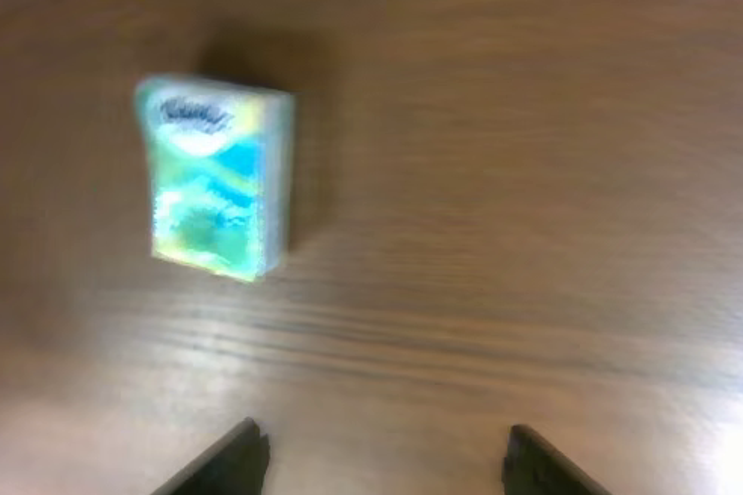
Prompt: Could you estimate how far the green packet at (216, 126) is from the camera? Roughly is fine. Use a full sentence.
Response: Along the camera's viewing axis, the green packet at (216, 126) is 7 inches out.

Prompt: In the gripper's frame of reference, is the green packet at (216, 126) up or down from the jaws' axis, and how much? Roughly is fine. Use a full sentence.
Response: The gripper's vertical error to the green packet at (216, 126), expressed in its own frame, is 2 inches up.

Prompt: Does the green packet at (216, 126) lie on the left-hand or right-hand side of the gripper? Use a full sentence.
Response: Aligning the TCP with the green packet at (216, 126) requires a shift to the left.

